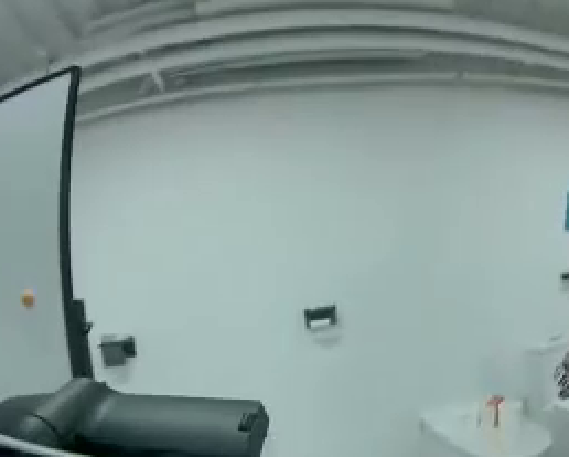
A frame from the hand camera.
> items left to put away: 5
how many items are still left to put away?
5 items
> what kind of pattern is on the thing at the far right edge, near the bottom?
a black and white pattern
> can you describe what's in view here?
it's an indoor space with a big pale wall and pipes or ducts running along under the ceiling. a dark-framed board stands on the left with a dark robot-arm-like part below it, and a couple of small dark fixtures are on the wall. at the lower right there's a white rounded surface with a small red-orange item on it.
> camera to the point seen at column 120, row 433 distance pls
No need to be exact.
0.2 meters
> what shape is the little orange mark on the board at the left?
it's roughly round, like a small dot.
